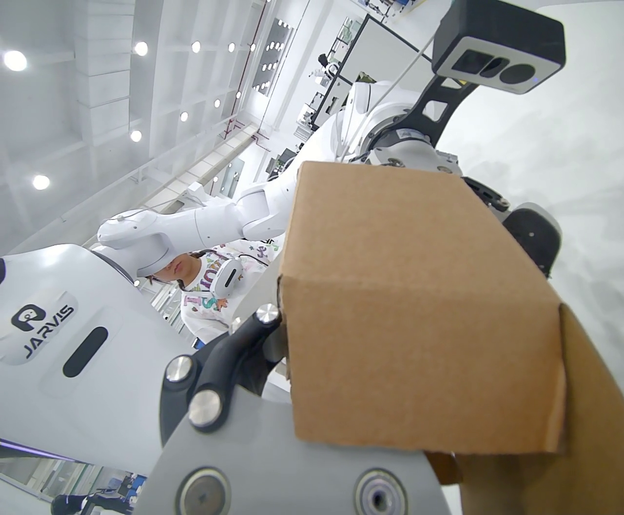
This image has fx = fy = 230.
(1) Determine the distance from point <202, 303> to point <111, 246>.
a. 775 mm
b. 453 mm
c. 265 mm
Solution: b
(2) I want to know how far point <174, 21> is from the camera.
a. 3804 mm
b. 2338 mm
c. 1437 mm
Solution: a
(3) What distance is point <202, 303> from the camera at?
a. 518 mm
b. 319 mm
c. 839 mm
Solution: c
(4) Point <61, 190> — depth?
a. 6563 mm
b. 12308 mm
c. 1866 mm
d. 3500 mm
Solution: d
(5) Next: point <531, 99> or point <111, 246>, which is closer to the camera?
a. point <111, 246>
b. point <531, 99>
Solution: b
